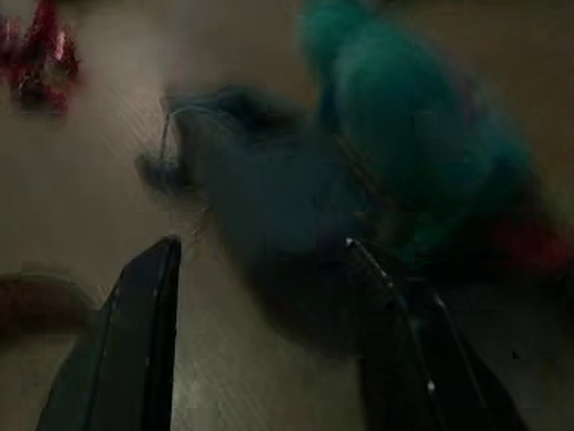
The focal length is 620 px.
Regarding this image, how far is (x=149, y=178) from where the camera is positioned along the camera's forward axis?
28.8 centimetres

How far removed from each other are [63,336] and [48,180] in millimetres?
104

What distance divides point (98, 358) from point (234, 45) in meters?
0.317

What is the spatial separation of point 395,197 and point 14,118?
244mm

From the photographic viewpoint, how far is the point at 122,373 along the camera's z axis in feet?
0.245

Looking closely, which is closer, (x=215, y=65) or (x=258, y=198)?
(x=258, y=198)

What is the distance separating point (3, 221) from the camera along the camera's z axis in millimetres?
279

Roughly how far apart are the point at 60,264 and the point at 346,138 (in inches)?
5.15

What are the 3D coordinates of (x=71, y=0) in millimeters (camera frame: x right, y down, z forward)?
(-171, -170, 463)

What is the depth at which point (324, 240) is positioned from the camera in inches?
7.81

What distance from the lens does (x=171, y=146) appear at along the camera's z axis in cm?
30.3

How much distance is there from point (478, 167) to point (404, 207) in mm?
29

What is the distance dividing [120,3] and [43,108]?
13.2 centimetres

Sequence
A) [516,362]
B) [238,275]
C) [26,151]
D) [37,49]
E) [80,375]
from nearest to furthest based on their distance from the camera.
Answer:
[80,375] → [516,362] → [238,275] → [26,151] → [37,49]

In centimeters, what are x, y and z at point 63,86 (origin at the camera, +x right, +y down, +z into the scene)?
(-13.9, -8.0, 36.7)

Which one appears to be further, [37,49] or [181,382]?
[37,49]

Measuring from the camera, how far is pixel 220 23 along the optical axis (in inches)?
15.51

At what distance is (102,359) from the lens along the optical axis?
3.05 inches

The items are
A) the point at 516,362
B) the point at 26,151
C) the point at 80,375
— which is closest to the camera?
the point at 80,375

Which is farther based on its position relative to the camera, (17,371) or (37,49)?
(37,49)

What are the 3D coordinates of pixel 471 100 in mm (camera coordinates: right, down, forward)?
(60, -38, 207)

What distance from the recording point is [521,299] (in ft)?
0.689

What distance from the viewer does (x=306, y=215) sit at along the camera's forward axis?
0.665 ft
